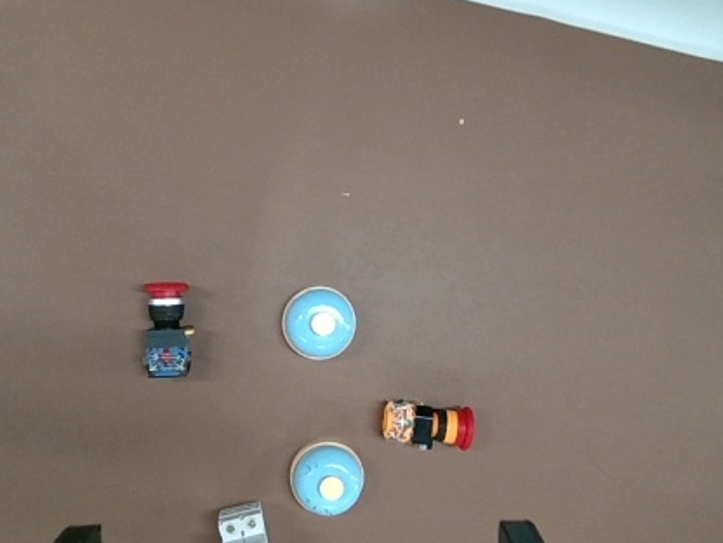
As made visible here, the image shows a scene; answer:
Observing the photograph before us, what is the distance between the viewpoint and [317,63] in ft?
1.998

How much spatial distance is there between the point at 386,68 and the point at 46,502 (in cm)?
48.1

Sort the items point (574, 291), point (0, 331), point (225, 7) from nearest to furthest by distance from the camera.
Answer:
point (0, 331), point (225, 7), point (574, 291)

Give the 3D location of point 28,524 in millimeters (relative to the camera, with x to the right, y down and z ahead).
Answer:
(-280, 212, 548)

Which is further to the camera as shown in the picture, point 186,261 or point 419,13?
point 419,13

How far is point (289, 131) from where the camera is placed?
602 millimetres

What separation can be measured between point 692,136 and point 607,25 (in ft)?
0.448

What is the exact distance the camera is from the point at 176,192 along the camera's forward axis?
22.95 inches

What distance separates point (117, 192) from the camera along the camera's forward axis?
1.886 ft

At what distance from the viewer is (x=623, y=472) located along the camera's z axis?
63.4 centimetres

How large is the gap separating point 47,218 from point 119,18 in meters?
0.185

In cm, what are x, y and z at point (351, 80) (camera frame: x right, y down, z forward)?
(-0.9, -17.2, 61.3)

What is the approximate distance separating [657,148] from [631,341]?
188 mm

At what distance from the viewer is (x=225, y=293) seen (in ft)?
1.920

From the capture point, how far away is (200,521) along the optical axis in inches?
22.48

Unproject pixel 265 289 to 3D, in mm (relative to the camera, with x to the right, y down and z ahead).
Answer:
(-85, 16, 591)

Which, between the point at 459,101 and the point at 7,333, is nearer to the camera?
the point at 7,333

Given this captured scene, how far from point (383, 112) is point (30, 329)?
361mm

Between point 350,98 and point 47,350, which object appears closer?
point 47,350

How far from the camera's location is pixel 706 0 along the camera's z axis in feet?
2.168

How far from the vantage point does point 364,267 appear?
1.989ft

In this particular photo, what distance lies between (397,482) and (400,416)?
6.9 centimetres

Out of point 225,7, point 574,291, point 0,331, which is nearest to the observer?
point 0,331
